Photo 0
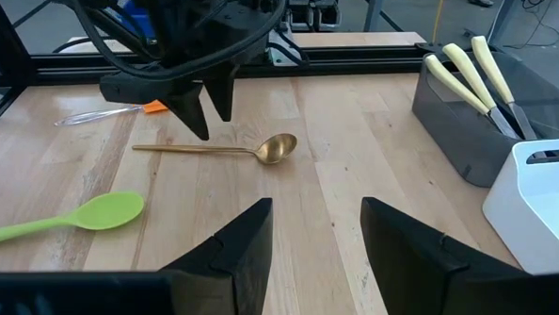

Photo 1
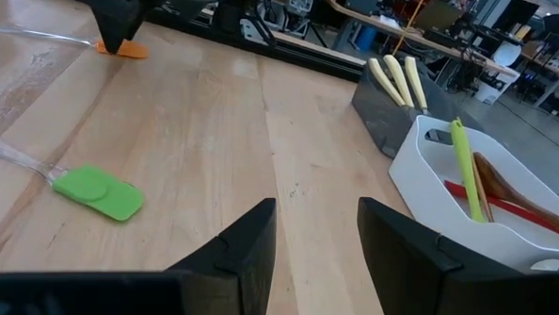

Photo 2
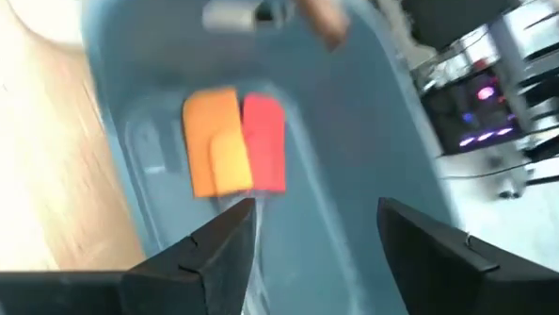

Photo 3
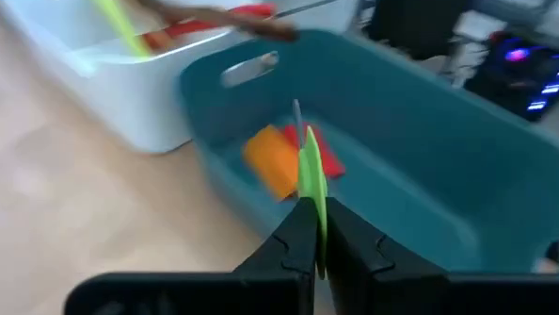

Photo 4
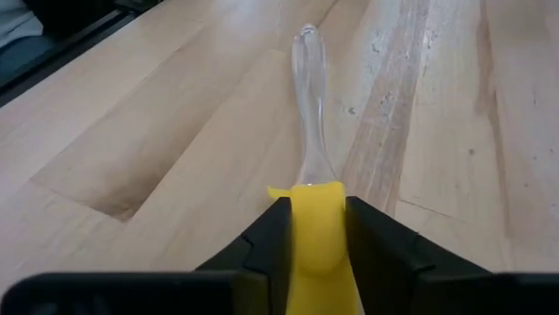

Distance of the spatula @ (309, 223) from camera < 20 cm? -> Yes.
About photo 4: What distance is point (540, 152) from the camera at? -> About 13.3 cm.
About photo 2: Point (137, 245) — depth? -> About 14.5 cm.
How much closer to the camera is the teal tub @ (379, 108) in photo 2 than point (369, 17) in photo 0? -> 222.3 cm.
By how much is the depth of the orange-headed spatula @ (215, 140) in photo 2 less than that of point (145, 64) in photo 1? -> 24.6 cm.
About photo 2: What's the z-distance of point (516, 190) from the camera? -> About 238.0 cm.
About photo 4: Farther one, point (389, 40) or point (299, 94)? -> Point (389, 40).
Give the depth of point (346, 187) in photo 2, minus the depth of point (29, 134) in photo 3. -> -3.3 cm.
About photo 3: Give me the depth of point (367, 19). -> About 230.5 cm.
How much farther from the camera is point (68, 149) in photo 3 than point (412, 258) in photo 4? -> 16.4 cm.
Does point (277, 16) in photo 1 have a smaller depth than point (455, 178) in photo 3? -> No.
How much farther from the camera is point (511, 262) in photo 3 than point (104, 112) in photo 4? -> 3.6 cm.
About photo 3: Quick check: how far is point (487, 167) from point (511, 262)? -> About 6.6 cm.
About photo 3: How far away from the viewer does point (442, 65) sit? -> About 194.4 cm.
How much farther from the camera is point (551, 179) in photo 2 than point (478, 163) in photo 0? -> 218.3 cm.
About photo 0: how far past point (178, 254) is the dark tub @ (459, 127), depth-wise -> About 7.0 cm.
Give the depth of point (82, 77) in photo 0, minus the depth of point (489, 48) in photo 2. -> -137.8 cm.
